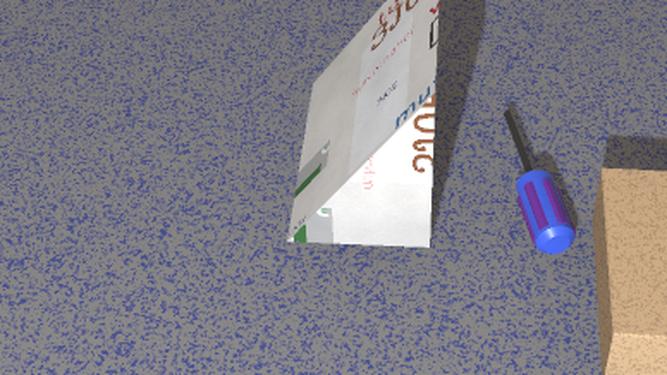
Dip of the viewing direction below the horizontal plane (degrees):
44
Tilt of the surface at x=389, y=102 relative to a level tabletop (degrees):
54
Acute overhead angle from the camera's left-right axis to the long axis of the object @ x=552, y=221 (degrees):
82
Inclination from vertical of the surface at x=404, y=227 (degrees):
0
